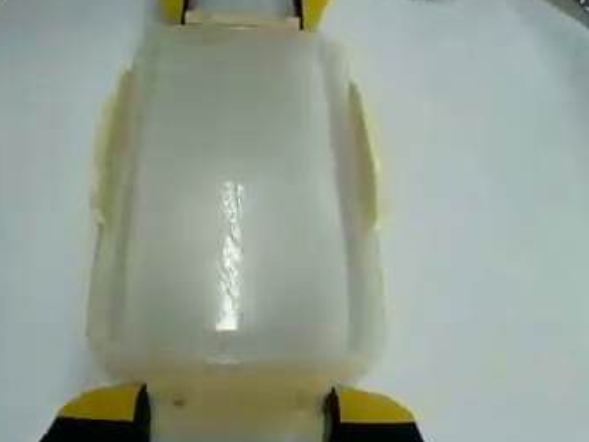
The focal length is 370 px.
[INFO] greater camera distance (the point at (427,194), the point at (408,356)): the point at (427,194)
[INFO] greater camera distance (the point at (261,206), the point at (361,75)): the point at (361,75)
[INFO] greater camera distance (the point at (272,313), the point at (349,123)): the point at (349,123)
[INFO] the point at (332,232) distance to camera: 15.1 centimeters
[INFO] direct distance the point at (261,206)–the point at (408,356): 8.9 centimeters
[INFO] 3D distance between the point at (427,194) and the point at (272,313): 9.7 centimeters
